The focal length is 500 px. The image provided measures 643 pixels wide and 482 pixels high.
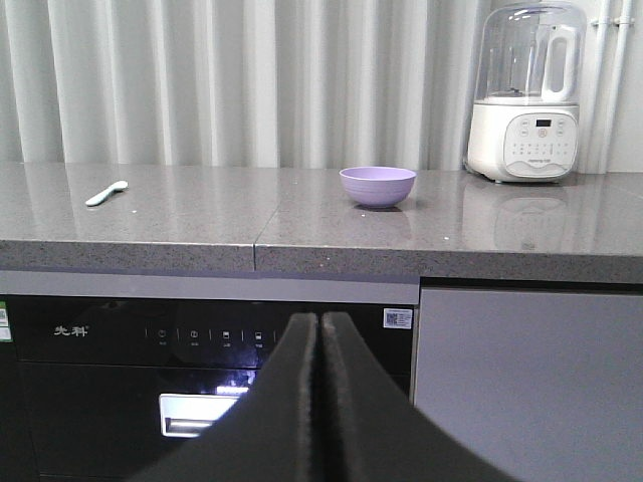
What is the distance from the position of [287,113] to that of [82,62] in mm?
542

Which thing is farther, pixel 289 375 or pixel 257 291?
pixel 257 291

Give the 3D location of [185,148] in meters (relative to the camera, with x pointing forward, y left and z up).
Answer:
(1.332, 0.360, 0.206)

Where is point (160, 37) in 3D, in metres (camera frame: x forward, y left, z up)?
(1.228, 0.392, 0.459)

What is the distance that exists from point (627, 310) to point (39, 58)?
141.1 cm

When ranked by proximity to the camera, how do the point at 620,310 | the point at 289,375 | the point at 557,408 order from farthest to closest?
the point at 557,408 > the point at 620,310 > the point at 289,375

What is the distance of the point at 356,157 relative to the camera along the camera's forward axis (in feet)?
4.253

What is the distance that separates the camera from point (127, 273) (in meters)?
0.708

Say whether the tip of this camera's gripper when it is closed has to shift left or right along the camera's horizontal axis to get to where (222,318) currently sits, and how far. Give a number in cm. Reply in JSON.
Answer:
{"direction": "left", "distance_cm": 14.3}

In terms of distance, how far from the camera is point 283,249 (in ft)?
2.212

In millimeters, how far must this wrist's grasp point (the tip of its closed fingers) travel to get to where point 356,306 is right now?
600

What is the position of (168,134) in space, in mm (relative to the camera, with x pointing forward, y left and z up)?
(1300, 395, 237)

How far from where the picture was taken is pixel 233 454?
0.209 ft

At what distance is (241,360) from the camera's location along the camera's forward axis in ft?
2.448

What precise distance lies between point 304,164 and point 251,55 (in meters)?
0.299

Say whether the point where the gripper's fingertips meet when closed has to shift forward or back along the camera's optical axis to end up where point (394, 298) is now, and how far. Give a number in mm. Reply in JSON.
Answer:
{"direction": "forward", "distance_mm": 582}

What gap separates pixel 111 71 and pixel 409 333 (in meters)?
1.024

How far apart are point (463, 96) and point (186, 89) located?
69.9 centimetres

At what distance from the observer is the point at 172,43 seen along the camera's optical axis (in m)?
1.244

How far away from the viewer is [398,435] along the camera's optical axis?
7.0 cm

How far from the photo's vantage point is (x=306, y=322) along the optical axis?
11.0cm

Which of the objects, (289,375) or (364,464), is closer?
(364,464)

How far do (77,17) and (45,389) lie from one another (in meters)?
0.930

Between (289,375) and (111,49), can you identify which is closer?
(289,375)

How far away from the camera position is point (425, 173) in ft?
4.010

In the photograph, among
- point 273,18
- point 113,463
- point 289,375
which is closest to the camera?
point 289,375

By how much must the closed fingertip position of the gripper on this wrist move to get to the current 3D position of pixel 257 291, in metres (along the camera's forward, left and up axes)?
(0.589, 0.090, -0.064)
